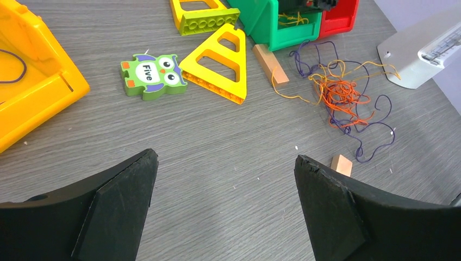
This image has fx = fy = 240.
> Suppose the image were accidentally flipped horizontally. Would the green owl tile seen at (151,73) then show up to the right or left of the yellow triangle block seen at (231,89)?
Right
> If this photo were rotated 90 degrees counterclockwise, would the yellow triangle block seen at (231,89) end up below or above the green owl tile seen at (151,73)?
Above
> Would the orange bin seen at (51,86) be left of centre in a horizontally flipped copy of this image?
No
